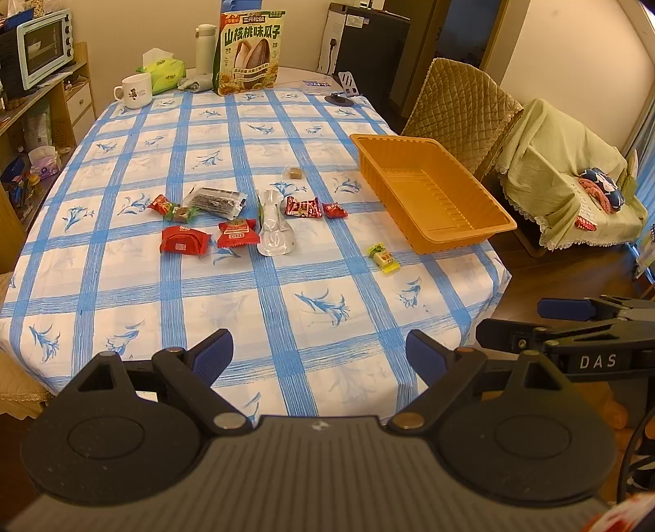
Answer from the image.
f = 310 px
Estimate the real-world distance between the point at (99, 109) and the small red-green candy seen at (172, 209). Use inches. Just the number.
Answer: 57.5
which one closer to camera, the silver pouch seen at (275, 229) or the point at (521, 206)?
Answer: silver pouch seen at (275, 229)
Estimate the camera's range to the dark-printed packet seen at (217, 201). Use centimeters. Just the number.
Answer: 41.5
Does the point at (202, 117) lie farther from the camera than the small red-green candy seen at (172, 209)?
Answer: Yes
